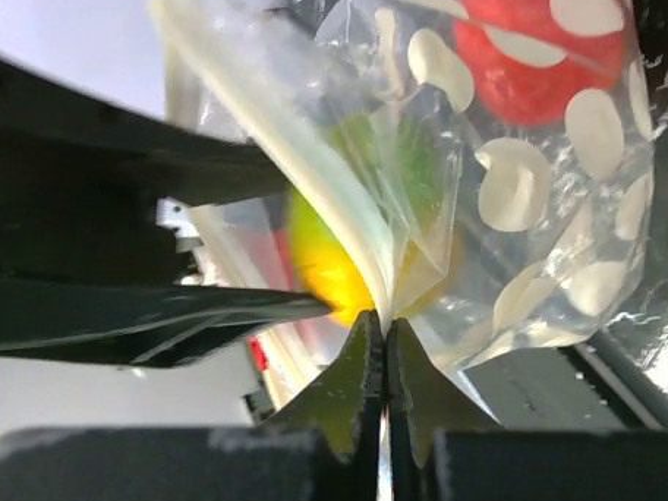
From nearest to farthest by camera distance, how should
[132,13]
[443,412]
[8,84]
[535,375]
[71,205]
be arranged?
1. [443,412]
2. [8,84]
3. [71,205]
4. [535,375]
5. [132,13]

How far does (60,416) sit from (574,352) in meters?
2.367

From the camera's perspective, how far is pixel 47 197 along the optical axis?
0.679ft

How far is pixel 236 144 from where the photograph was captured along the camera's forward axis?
211mm

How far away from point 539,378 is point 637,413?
83mm

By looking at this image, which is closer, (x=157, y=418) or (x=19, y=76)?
(x=19, y=76)

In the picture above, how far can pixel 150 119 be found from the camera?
206mm

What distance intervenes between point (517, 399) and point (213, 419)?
2.201 metres

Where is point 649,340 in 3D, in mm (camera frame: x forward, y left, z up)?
(294, -171, -49)

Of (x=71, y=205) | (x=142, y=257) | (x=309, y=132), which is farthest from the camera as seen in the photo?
(x=142, y=257)

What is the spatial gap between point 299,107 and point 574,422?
32.4 cm

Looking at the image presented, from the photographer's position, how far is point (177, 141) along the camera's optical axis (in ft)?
0.676

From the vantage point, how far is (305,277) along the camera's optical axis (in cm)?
20.1

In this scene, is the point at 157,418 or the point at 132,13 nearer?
the point at 132,13

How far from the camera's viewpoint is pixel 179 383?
2501mm

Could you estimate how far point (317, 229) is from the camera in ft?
0.615

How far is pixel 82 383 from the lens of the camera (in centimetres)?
240.6

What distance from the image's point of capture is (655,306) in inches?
11.19

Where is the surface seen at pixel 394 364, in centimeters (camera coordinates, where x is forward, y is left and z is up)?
(10.7, -1.1, -2.1)

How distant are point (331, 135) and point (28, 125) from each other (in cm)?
10.7

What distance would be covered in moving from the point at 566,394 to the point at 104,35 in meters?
0.658

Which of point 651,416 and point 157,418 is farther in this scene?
point 157,418

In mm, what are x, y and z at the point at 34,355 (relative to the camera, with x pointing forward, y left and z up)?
(187, 92, -32)
